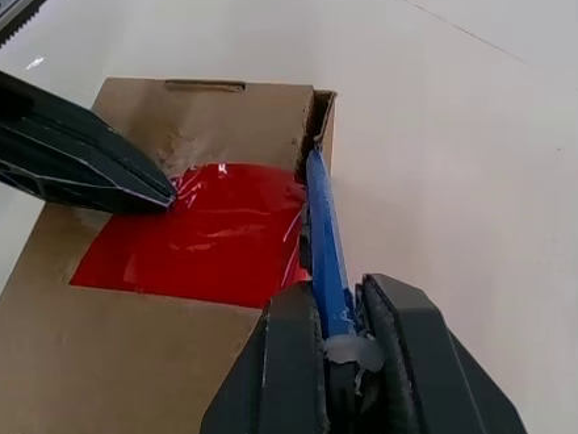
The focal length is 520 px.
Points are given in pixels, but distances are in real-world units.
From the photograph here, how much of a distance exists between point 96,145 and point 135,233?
2.9 centimetres

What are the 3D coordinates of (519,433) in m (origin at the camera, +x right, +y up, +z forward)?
(0.028, -0.026, 0.059)

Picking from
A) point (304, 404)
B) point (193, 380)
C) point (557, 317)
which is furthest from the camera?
point (557, 317)

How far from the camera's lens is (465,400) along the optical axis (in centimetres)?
6.1

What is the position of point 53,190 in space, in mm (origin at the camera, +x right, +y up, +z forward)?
(-73, 8, 165)

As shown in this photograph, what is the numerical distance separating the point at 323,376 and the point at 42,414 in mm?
105

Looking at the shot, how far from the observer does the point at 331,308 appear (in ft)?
0.27

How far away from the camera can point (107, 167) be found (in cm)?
15.9

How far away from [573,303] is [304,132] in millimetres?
124

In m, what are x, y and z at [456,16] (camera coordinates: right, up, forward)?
(0.096, 0.114, 0.298)

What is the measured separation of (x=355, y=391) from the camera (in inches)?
2.69

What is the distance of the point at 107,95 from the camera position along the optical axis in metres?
0.20

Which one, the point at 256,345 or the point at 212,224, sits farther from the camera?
the point at 212,224

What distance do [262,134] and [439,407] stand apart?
13.5 centimetres

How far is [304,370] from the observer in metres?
0.07

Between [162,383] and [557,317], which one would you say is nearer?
[162,383]

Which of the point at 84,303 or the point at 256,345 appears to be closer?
the point at 256,345

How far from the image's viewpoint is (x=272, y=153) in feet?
0.58

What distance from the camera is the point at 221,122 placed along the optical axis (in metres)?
0.19

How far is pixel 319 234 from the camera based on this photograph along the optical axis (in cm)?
10.5

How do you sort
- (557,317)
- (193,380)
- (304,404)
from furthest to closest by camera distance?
(557,317) → (193,380) → (304,404)

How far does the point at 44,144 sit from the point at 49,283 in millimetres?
42

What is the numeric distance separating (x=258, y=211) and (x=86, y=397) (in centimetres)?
7.1
